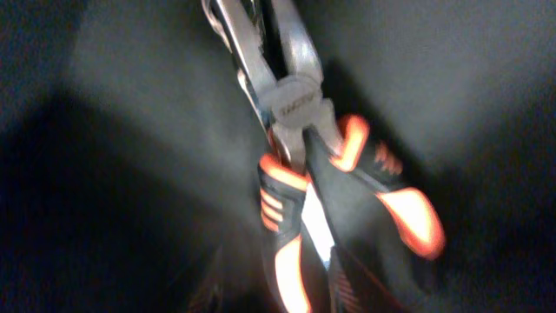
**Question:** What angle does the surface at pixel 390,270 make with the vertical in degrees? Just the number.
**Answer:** 87

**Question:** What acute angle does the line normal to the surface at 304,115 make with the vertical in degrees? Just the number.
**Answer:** 24

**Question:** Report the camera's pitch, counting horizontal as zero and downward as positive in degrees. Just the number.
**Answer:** 65

